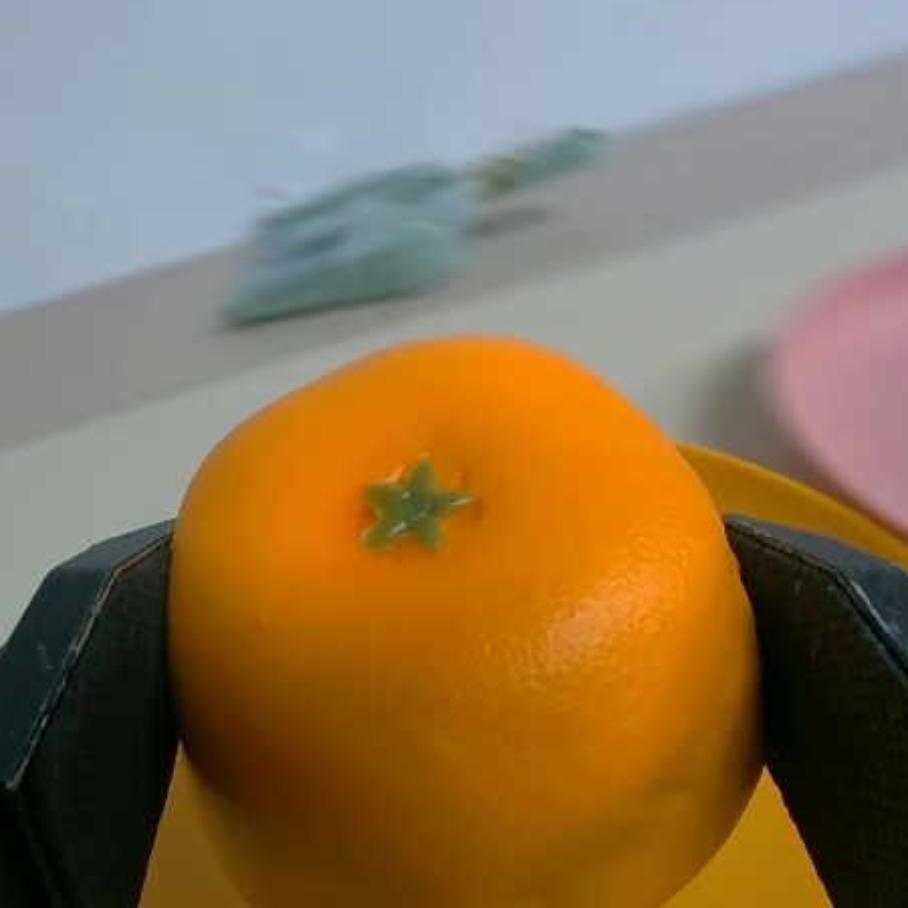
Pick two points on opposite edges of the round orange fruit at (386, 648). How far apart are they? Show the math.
Real size: about 5.9 cm
Edges: (170, 654), (753, 640)
Size in the image = sqrt((753 - 170)^2 + (654 - 640)^2) = 583 px
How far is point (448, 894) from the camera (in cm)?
7.1
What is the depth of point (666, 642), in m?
0.071
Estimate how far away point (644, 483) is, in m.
0.080
